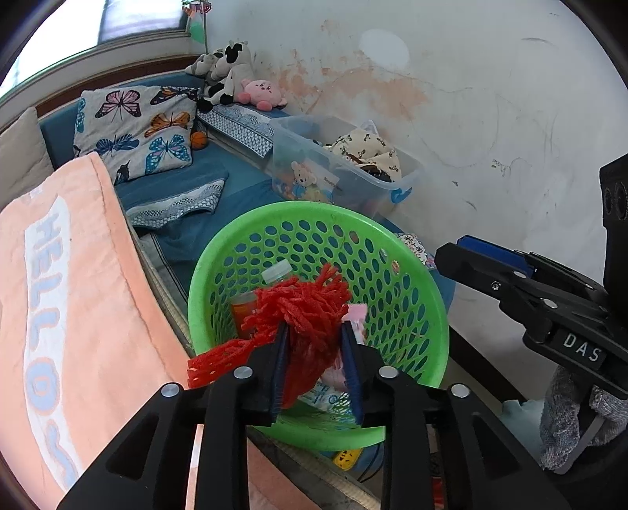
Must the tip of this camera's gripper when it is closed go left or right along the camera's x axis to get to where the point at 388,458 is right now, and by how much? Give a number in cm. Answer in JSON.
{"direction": "right", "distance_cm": 1.9}

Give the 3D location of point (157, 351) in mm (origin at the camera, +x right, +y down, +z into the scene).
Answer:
(-118, 64, 147)

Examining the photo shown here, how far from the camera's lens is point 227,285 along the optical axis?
256 mm

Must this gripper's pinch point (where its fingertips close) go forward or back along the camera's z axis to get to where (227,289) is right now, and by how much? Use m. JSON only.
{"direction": "forward", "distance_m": 0.133}

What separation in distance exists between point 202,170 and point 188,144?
0.184 metres

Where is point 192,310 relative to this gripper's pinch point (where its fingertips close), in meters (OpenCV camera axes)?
(-0.095, -0.001, 0.041)

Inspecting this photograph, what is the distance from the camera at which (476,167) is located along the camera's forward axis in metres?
0.573

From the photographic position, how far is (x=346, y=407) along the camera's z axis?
0.944 feet

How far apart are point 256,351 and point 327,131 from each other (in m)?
0.933

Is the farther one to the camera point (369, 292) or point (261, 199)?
point (261, 199)

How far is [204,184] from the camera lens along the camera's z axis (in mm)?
748

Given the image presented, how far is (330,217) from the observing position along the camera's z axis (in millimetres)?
305

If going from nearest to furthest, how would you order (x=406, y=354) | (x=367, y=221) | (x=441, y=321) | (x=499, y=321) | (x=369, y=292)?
(x=441, y=321) < (x=406, y=354) < (x=367, y=221) < (x=369, y=292) < (x=499, y=321)

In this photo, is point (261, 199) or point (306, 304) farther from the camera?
point (261, 199)

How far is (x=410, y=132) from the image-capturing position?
66.0 cm

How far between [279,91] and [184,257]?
830 millimetres

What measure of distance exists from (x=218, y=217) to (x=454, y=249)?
0.667m

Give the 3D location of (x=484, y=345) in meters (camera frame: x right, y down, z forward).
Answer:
(0.742, 0.339, 0.813)

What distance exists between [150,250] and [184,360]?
516 mm

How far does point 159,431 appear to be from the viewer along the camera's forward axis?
44 millimetres

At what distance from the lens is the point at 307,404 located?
0.286 meters

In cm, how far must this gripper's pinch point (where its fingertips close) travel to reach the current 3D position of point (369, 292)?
23.6

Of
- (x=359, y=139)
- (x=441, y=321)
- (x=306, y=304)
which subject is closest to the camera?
(x=306, y=304)

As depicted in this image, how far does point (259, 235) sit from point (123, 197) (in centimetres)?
73.6

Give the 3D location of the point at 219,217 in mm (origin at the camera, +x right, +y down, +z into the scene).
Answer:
(-276, -143, 662)

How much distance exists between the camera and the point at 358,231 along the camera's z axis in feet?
1.023

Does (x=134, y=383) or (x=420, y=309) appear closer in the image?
(x=134, y=383)
